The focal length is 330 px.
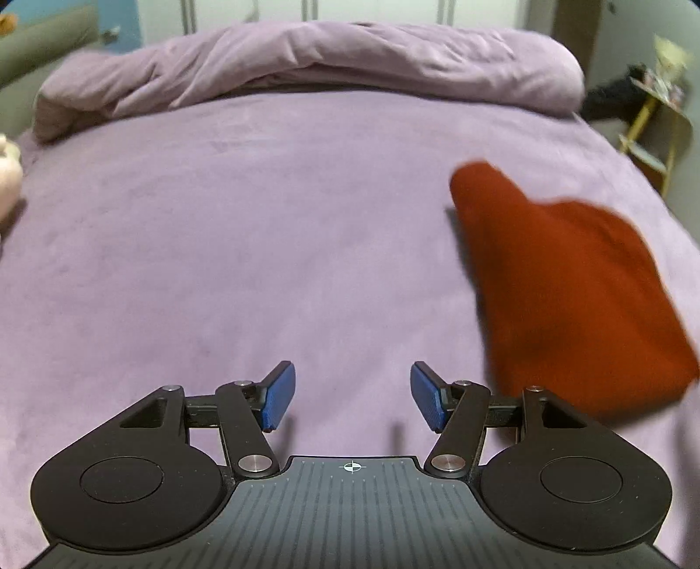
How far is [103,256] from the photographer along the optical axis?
11.42 inches

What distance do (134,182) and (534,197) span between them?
56.6 centimetres

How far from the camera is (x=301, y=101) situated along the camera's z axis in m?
0.589

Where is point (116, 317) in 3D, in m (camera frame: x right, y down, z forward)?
(-0.211, 0.025, 0.238)

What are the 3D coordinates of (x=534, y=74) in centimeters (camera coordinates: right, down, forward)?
(44.5, -52.1, 57.4)

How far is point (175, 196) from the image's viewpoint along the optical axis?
14.21 inches

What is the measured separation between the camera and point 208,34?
60.1 cm

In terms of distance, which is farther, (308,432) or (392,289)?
(392,289)

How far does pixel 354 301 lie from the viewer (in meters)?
0.255

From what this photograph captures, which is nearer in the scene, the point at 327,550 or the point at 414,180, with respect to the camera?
the point at 327,550

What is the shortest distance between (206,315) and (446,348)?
0.185 meters

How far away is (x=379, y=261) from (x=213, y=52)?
729 millimetres

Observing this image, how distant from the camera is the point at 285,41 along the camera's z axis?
1.883 feet

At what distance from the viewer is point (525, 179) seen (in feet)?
1.296

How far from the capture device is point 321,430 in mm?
185

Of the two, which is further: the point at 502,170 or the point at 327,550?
the point at 502,170

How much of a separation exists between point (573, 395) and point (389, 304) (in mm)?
151

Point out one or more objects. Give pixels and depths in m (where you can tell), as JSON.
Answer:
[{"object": "small red garment", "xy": [565, 285]}, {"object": "rolled purple duvet", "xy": [306, 66], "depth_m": 0.614}, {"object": "pale plush toy", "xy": [7, 175]}, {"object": "purple bed sheet", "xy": [263, 241], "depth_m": 0.302}]
